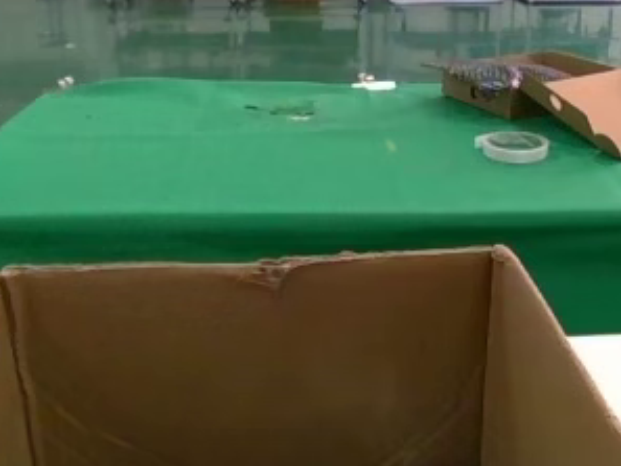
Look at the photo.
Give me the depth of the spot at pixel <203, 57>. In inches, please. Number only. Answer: 196.9
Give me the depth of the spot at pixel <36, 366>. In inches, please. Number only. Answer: 16.2
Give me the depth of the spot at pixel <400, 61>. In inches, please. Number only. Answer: 191.1
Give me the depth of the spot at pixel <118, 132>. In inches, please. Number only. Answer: 45.7
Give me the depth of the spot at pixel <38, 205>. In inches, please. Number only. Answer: 36.3
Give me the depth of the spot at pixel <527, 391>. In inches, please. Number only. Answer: 13.9
